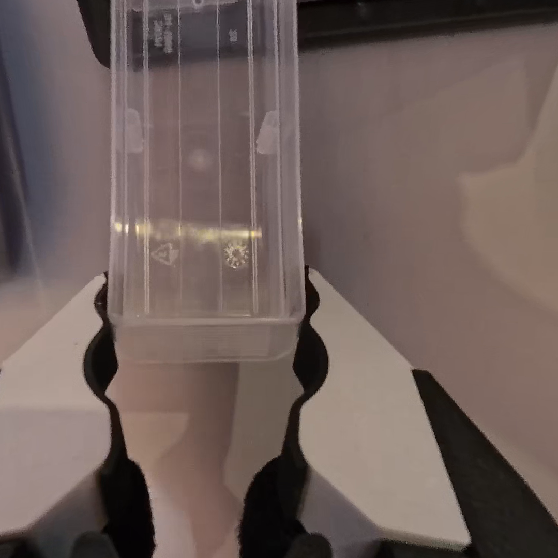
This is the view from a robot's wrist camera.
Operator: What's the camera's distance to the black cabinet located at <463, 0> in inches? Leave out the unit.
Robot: 9.6
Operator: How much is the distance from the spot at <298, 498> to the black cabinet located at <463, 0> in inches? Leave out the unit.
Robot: 10.2
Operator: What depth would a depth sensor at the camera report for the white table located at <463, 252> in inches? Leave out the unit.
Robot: 10.2
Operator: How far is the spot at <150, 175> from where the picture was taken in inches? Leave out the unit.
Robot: 5.5
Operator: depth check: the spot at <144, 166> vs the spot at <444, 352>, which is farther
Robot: spot at <444, 352>
